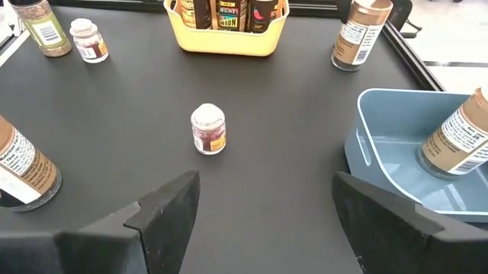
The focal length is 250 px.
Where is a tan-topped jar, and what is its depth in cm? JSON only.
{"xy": [358, 35], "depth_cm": 39.6}
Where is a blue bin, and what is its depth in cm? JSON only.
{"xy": [400, 115], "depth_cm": 31.8}
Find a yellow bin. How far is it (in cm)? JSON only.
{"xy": [212, 41], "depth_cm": 42.0}
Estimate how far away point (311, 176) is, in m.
0.31
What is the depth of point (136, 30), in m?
0.48
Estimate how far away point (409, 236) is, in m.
0.06
